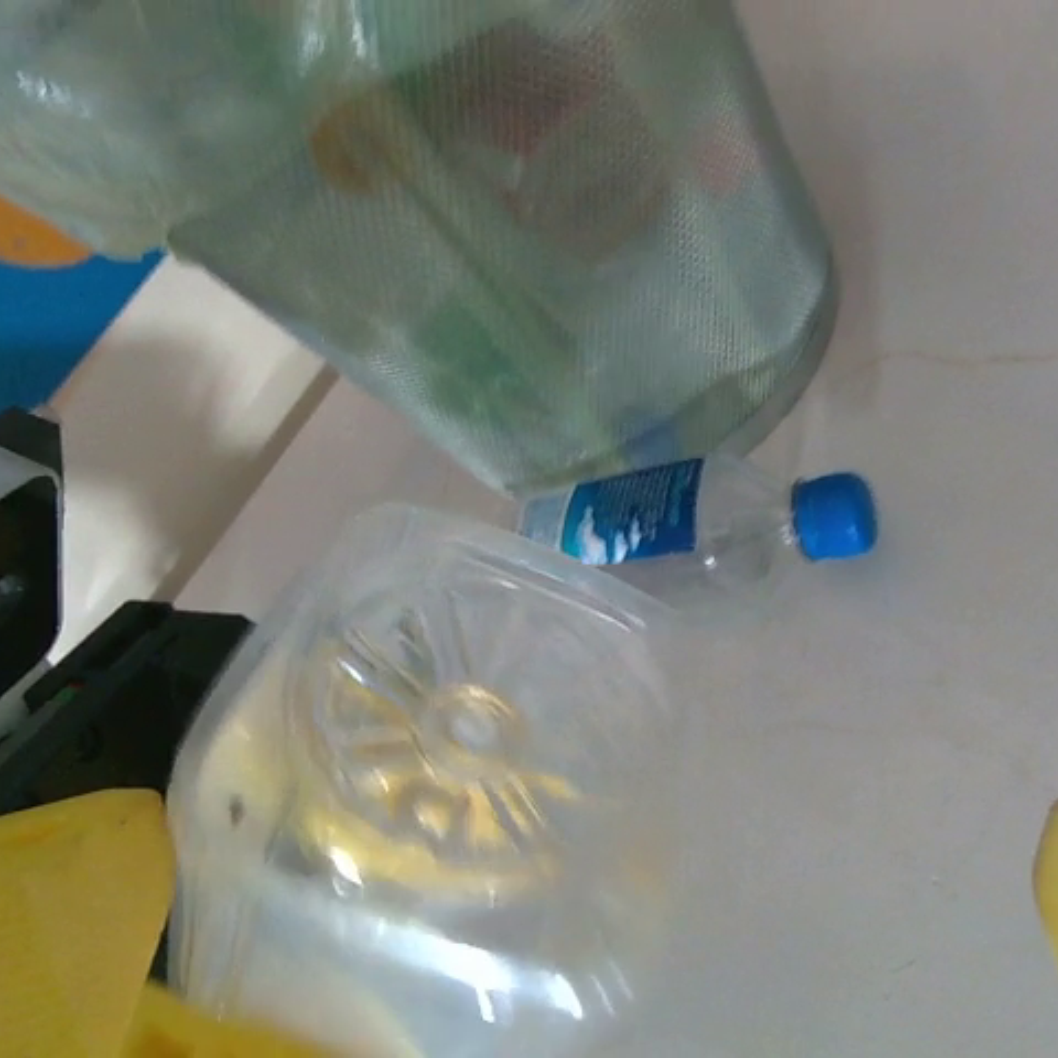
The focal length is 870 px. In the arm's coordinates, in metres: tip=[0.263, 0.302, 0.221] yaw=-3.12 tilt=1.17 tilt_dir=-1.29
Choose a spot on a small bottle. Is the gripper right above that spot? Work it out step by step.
Small bottle: at (688, 514)
Spot straight below the gripper: (995, 1028)
Gap right in the image ≈ -0.055 m
Gap up in the image ≈ 0.163 m
Image right, in the arm's axes = (cos(yaw), sin(yaw)) = (cos(-3.12), sin(-3.12)) = (-1.000, -0.022)
Image up, in the arm's axes = (-sin(yaw), cos(yaw)) = (0.022, -1.000)
Move = gap right × image right + gap up × image up = -0.055 × (-1.000, -0.022) + 0.163 × (0.022, -1.000) = (0.059, -0.162) m
Target = tip + move = (0.263, 0.302) + (0.059, -0.162) = (0.322, 0.140) m
Length of the move = √(0.059² + (-0.162)²) = 0.172 m
Lined up (within 0.02 m)? 0.172 ≥ 0.02, so no
